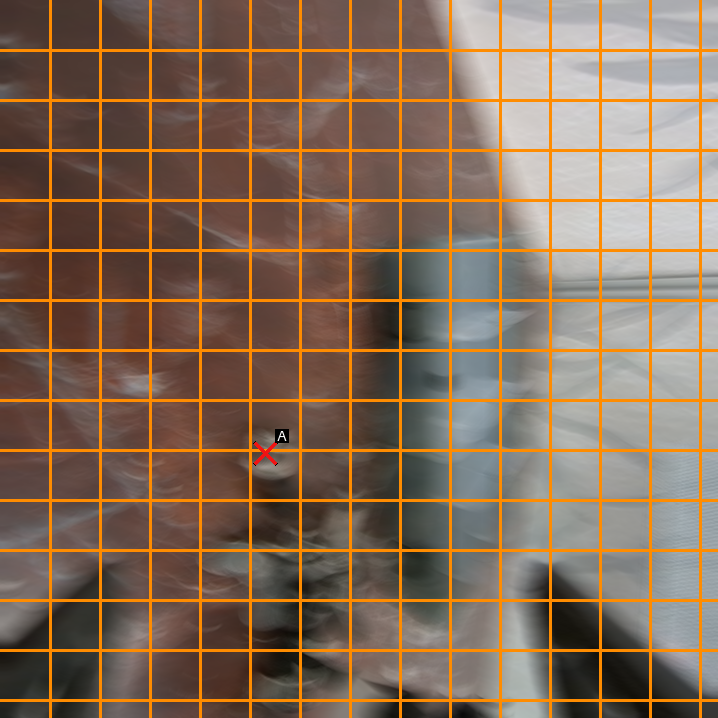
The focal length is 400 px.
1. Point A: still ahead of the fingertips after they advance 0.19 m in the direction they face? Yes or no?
no
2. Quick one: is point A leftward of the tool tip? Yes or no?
yes
